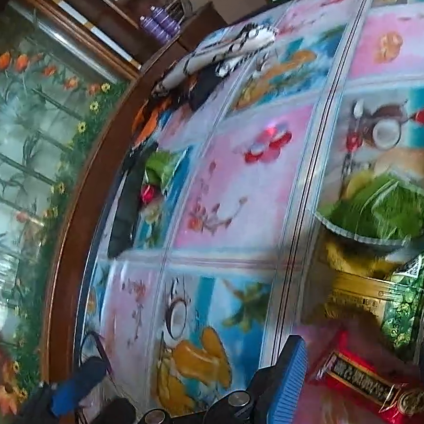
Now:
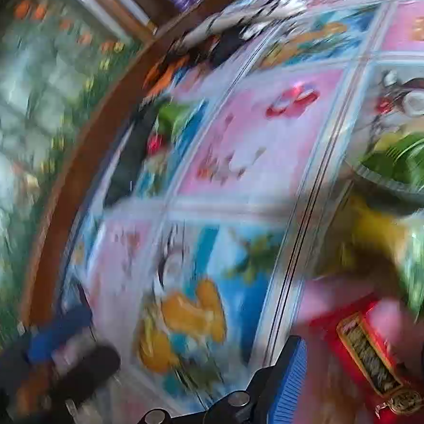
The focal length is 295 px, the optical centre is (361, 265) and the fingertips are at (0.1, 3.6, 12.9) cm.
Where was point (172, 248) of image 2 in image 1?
[175, 299]
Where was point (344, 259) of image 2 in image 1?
[327, 307]
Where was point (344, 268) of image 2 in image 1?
[328, 315]
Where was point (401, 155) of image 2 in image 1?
[366, 204]
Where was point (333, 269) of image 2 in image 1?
[318, 315]
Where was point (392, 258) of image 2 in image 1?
[371, 307]
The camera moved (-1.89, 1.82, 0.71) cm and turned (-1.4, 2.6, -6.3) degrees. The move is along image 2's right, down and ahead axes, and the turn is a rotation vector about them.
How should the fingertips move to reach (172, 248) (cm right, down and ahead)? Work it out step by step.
In image 1: (175, 299)
Lens distortion: too large to triangulate
Depth by eye: about 19.4 cm
Right of the camera: about -14.6 cm
Down from the camera: about -1.3 cm
Offset = (right, down, depth) - fingertips = (-14.6, -1.3, 19.4) - (0.1, 3.6, 12.9) = (-14.7, -4.9, 6.5) cm
Would closing now pinch that exact spot? no
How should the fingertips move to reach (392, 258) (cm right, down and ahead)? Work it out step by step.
In image 1: (371, 307)
Lens distortion: small
Corrected for the turn = (371, 307) rotated by (1.4, -2.6, 6.3) degrees = (353, 300)
Disparity in y = 300 - 258 = 42 px
Pixels from centre = 300 - 265 = 35 px
Depth = (focal length * move down - pixels from centre * move ahead) / disparity = (295 * 1.82 - 35 * 0.71) / 42 = (536.9 - 24.85) / 42 = 512.05 / 42 = 12.2 cm
Right of the camera = (x - centre x) * depth / focal length = (392 - 361) * 12.2 / 295 = 1.3 cm
Down from the camera = (y - centre y) * depth / focal length = (258 - 265) * 12.2 / 295 = -0.3 cm
Offset = (right, down, depth) - fingertips = (1.3, -0.3, 12.2) - (0.1, 3.6, 12.9) = (1.2, -3.9, -0.7) cm
Would closing now pinch that exact spot? no
